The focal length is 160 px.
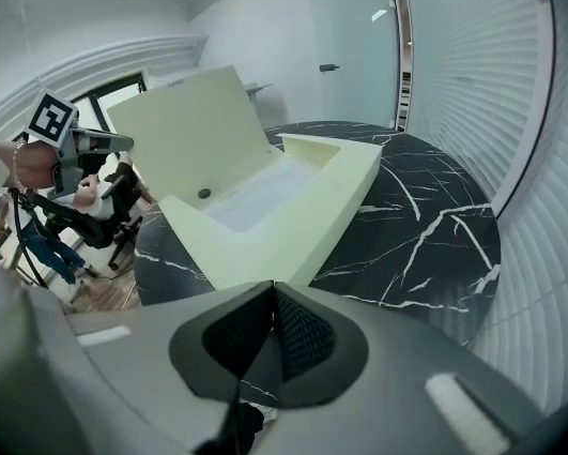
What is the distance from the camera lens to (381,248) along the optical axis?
0.631 feet

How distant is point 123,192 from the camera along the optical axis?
90.0cm

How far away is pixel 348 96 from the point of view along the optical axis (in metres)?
1.501

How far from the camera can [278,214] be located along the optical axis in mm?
163

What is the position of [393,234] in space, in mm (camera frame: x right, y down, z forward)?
(148, 14, 202)

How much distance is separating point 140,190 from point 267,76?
7.299 ft

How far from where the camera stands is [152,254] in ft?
0.756

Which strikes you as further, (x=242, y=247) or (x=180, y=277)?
(x=180, y=277)

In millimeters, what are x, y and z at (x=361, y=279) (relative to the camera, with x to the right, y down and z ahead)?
(85, 60, 172)

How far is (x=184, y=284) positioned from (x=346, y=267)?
0.204 meters

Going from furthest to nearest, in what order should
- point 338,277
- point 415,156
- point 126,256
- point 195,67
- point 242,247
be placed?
point 195,67
point 126,256
point 415,156
point 338,277
point 242,247

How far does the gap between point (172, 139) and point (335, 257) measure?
13.91 inches

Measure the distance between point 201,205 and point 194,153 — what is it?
0.112 m

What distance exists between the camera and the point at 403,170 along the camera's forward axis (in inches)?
11.45

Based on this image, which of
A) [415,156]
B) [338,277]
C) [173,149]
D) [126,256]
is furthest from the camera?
[126,256]

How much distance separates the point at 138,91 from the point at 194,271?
360.5 centimetres

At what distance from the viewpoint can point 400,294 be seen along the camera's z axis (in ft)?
0.501

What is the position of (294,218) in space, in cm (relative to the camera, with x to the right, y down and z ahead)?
(1.0, -0.8, 15.9)

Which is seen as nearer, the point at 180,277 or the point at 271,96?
the point at 180,277

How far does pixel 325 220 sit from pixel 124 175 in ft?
4.934

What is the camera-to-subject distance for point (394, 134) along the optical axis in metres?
0.430

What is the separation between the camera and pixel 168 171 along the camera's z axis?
0.261 m

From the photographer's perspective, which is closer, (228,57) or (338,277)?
(338,277)
